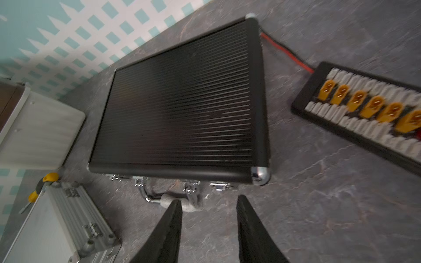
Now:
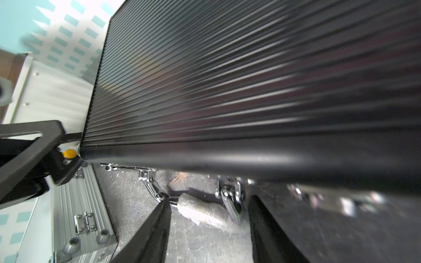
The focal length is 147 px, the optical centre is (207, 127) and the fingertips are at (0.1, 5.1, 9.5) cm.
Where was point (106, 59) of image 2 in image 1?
[111, 99]
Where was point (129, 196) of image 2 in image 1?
[131, 204]
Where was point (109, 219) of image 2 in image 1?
[110, 227]
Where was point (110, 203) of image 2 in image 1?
[109, 215]
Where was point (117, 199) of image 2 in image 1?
[117, 210]
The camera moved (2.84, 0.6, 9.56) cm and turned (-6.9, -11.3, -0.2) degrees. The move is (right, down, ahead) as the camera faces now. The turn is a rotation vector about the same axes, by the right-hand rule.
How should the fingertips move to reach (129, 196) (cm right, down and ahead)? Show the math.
Match in image 1: (131, 204)
Lens distortion: small
Corrected for the turn = (131, 204) rotated by (6.9, 11.3, 0.2) degrees = (167, 178)
Disparity in x = 167 - 129 = 38 px
Pixels from centre = 167 - 207 = -40 px
Depth = (focal length * move right - pixels from centre * move ahead) / disparity = (147 * 2.84 - (-40) * 9.56) / 38 = (417.48 - (-382.4)) / 38 = 799.88 / 38 = 21.0 cm
Right of the camera ≈ -11.2 cm
Down from the camera ≈ 9.1 cm
From the fingertips = (right, down, depth) - fingertips = (-11.2, 9.1, 21.0) - (0.1, 5.1, 9.5) = (-11.3, 4.0, 11.5) cm
Would closing now pinch that exact spot? no
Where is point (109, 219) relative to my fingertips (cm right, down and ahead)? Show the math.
Match in image 1: (110, 227)
Lens distortion: small
Corrected for the turn = (110, 227) rotated by (6.9, 11.3, 0.2) degrees = (152, 195)
Disparity in x = 152 - 109 = 43 px
Pixels from centre = 152 - 207 = -55 px
Depth = (focal length * move right - pixels from centre * move ahead) / disparity = (147 * 2.84 - (-55) * 9.56) / 43 = (417.48 - (-525.8)) / 43 = 943.28 / 43 = 21.9 cm
Right of the camera ≈ -14.5 cm
Down from the camera ≈ 12.7 cm
From the fingertips = (right, down, depth) - fingertips = (-14.5, 12.7, 21.9) - (0.1, 5.1, 9.5) = (-14.6, 7.6, 12.4) cm
Would closing now pinch that exact spot? no
